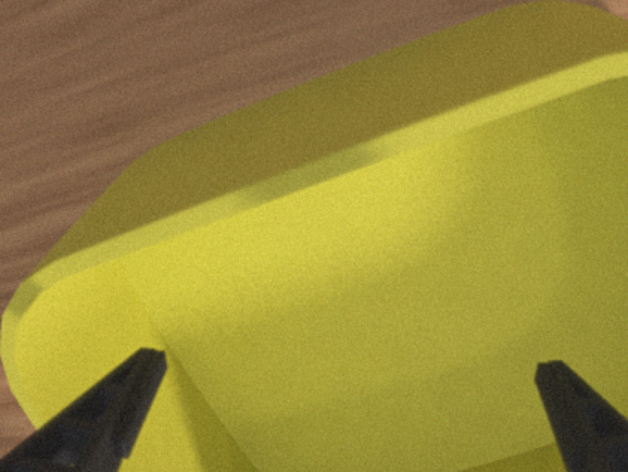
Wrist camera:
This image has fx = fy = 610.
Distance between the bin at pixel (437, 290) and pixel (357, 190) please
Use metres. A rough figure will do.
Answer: 0.04 meters
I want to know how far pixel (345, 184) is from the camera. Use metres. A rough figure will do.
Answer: 0.15 meters
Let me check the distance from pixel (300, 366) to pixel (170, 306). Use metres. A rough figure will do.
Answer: 0.04 meters
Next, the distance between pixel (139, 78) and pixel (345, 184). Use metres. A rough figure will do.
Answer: 0.06 meters
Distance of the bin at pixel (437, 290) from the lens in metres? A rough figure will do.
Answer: 0.16 meters
